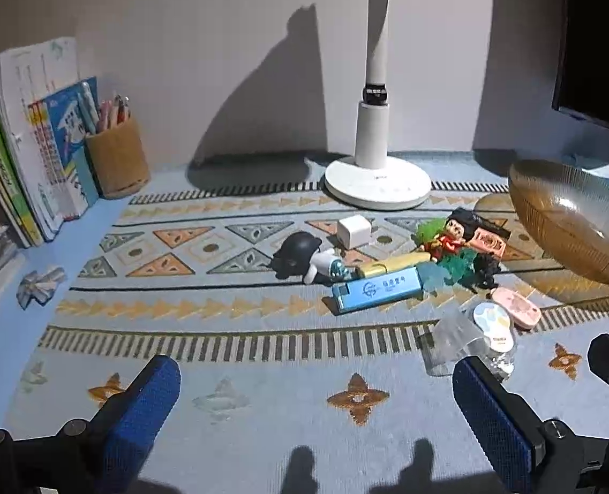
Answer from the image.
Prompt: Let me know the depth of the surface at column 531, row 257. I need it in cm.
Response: It's about 33.7 cm away.

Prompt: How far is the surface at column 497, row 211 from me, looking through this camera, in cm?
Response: 42.1 cm from the camera.

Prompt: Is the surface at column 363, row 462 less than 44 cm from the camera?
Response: Yes

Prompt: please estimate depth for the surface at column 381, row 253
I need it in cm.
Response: Maybe 35.1 cm.

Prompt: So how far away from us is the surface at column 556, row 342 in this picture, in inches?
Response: 9.3 in, roughly.

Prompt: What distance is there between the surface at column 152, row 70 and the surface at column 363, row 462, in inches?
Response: Estimated: 23.0 in.

